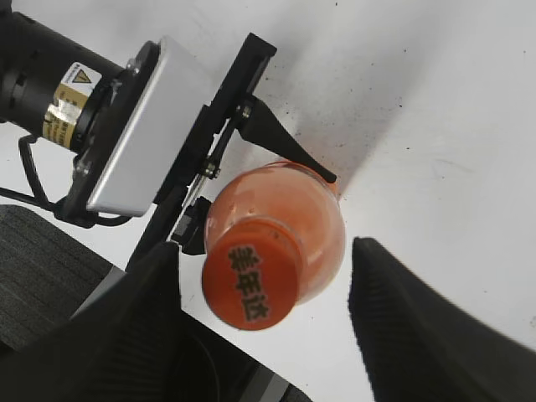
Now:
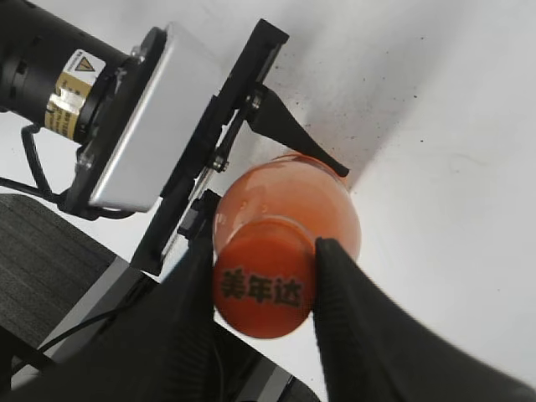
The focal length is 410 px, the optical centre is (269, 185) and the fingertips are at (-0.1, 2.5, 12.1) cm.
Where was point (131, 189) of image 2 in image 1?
[127, 194]
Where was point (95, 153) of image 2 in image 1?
[91, 160]
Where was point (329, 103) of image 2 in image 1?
[318, 112]
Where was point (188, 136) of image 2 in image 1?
[181, 144]
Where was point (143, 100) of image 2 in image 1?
[138, 110]
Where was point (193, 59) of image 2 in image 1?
[185, 71]
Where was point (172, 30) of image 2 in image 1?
[165, 44]
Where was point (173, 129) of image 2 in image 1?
[167, 136]
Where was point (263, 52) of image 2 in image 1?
[252, 64]
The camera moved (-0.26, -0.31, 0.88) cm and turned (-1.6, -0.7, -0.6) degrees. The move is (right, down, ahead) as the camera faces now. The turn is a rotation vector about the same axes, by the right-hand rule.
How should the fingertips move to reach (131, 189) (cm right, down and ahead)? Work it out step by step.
In image 1: (127, 194)
Lens distortion: small
Corrected for the turn = (127, 194) rotated by (1.6, 0.7, 0.6) degrees = (133, 181)
Shift in y = 181 - 189 = -8 px, too small to triangulate
Depth ≈ 15.5 cm
Right of the camera = (x - centre x) · depth / focal length = (131 - 269) · 15.5 / 410 = -5.2 cm
Down from the camera = (y - centre y) · depth / focal length = (189 - 185) · 15.5 / 410 = 0.2 cm
Offset = (right, down, depth) - fingertips = (-5.2, 0.2, 15.5) - (-0.1, 2.5, 12.1) = (-5.1, -2.3, 3.4) cm
Is that point where the fingertips would close? no
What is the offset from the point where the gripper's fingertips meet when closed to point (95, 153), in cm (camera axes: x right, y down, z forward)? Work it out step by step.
In image 1: (91, 160)
Lens distortion: small
Corrected for the turn = (91, 160) rotated by (1.6, 0.7, 0.6) degrees = (97, 147)
Shift in y = 147 - 153 = -6 px, too small to triangulate
Depth ≈ 15.3 cm
Right of the camera = (x - centre x) · depth / focal length = (95 - 269) · 15.3 / 410 = -6.5 cm
Down from the camera = (y - centre y) · depth / focal length = (153 - 185) · 15.3 / 410 = -1.2 cm
Offset = (right, down, depth) - fingertips = (-6.5, -1.2, 15.3) - (-0.1, 2.5, 12.1) = (-6.4, -3.7, 3.2) cm
Is that point where the fingertips would close? no
